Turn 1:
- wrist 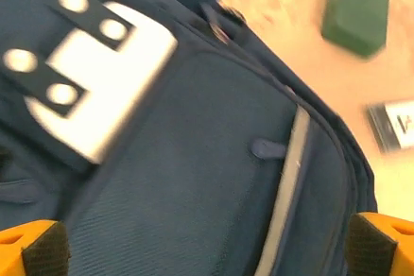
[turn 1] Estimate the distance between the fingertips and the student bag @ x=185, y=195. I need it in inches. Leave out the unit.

5.9

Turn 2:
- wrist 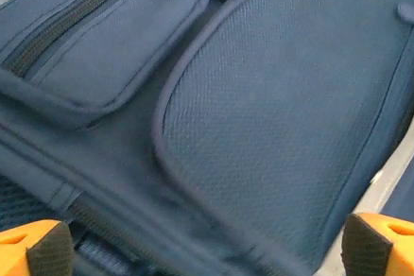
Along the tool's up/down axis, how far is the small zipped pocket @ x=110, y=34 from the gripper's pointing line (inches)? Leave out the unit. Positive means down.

-0.8

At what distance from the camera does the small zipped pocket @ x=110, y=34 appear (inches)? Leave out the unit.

7.1

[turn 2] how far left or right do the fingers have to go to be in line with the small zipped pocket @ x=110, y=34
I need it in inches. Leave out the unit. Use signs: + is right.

-1.8

